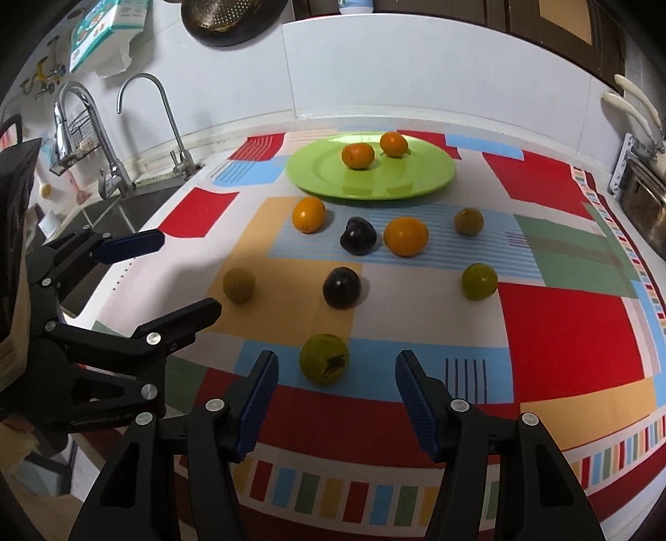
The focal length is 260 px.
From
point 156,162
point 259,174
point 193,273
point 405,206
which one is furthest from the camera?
point 156,162

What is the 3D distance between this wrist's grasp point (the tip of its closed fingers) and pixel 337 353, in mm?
6

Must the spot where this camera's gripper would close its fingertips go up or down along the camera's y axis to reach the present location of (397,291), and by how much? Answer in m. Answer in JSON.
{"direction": "up", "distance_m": 0.033}

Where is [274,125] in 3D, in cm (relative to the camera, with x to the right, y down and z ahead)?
(-12.0, -31.0, 41.4)

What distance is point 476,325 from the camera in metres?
0.159

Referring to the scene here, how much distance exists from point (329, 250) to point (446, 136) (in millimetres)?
332

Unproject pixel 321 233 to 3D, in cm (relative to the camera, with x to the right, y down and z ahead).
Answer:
(-1.4, -4.9, 23.4)

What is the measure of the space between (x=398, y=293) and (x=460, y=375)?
0.075m

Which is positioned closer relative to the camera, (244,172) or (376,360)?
(376,360)

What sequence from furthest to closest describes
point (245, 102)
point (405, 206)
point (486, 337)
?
point (245, 102), point (405, 206), point (486, 337)

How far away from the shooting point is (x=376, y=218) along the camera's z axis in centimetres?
24.2

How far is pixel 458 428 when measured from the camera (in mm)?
65

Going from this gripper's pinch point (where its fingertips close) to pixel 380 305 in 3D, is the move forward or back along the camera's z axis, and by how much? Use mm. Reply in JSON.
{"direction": "forward", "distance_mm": 49}

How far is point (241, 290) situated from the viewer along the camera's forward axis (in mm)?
180

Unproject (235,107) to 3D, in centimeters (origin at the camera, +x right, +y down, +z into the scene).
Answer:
(-20.5, -36.4, 39.7)

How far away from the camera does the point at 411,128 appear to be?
0.374 meters

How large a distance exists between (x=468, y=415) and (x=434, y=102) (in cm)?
47.0

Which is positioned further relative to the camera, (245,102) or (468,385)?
(245,102)

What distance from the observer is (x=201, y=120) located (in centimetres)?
42.2

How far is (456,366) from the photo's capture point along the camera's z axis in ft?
0.470

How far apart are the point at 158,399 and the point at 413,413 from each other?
0.102m

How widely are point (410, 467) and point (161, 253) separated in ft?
1.016

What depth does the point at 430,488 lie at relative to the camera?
0.324 ft

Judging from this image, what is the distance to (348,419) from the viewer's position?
0.131m

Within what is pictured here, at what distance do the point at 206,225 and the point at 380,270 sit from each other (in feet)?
0.682

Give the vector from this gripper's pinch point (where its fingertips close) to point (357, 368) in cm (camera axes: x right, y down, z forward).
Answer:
(1.2, 1.4, 2.1)

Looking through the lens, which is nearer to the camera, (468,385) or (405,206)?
(468,385)
